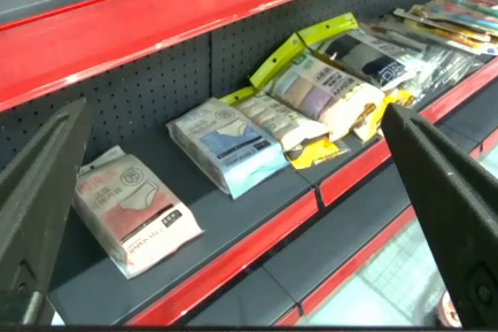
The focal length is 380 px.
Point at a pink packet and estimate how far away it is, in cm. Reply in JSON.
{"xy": [131, 219], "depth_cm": 56.6}
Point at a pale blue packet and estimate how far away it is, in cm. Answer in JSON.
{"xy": [228, 148], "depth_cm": 65.2}
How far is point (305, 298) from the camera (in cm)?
91.7
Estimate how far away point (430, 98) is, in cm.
80.9
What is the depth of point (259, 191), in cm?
64.5
